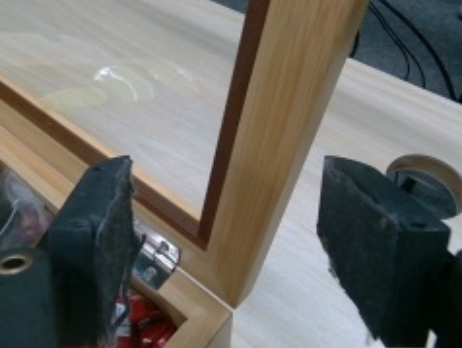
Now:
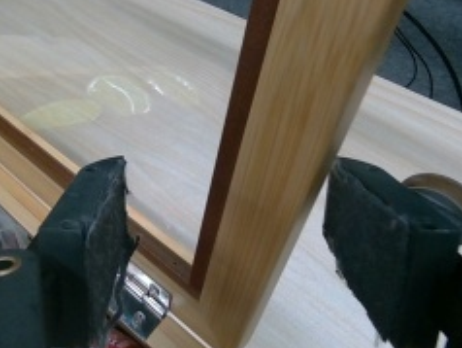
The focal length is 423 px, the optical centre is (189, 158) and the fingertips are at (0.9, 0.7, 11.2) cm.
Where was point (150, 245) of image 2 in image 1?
[161, 205]
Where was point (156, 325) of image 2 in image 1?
[166, 279]
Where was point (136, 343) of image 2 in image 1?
[147, 298]
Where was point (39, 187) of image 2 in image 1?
[57, 160]
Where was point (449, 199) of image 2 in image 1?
[435, 179]
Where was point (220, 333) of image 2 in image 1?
[224, 282]
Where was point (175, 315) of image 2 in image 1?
[184, 269]
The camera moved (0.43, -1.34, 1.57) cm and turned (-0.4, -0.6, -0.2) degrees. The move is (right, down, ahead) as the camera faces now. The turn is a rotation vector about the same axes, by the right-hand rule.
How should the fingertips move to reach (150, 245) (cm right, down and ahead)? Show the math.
Same point in image 1: (161, 205)
Lens distortion: small
Corrected for the turn = (161, 205) rotated by (0.4, 0.6, 0.2) degrees = (165, 202)
Shift in y = 202 - 245 = -43 px
Pixels from centre = 202 - 158 = 44 px
Depth = (focal length * move down - pixels from centre * move ahead) / shift = (423 * (-1.34) - 44 * 1.57) / (-43) = (-566.82 - 69.08) / (-43) = -635.9 / (-43) = 14.8 cm
Right of the camera = (x - centre x) * depth / focal length = (150 - 189) * 14.8 / 423 = -1.4 cm
Down from the camera = (y - centre y) * depth / focal length = (245 - 158) * 14.8 / 423 = 3.0 cm
Offset = (right, down, depth) - fingertips = (-1.4, 3.0, 14.8) - (0.9, 0.7, 11.2) = (-2.3, 2.3, 3.6) cm
Would the fingertips close on that exact spot? no
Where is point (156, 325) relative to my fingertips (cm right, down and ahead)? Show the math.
Same point in image 1: (166, 279)
Lens distortion: small
Corrected for the turn = (166, 279) rotated by (0.4, 0.6, 0.2) degrees = (170, 276)
Shift in y = 276 - 325 = -49 px
Pixels from centre = 276 - 158 = 118 px
Depth = (focal length * move down - pixels from centre * move ahead) / shift = (423 * (-1.34) - 118 * 1.57) / (-49) = (-566.82 - 185.26) / (-49) = -752.08 / (-49) = 15.3 cm
Right of the camera = (x - centre x) * depth / focal length = (156 - 189) * 15.3 / 423 = -1.2 cm
Down from the camera = (y - centre y) * depth / focal length = (325 - 158) * 15.3 / 423 = 6.0 cm
Offset = (right, down, depth) - fingertips = (-1.2, 6.0, 15.3) - (0.9, 0.7, 11.2) = (-2.1, 5.3, 4.1) cm
Would the fingertips close on that exact spot? no
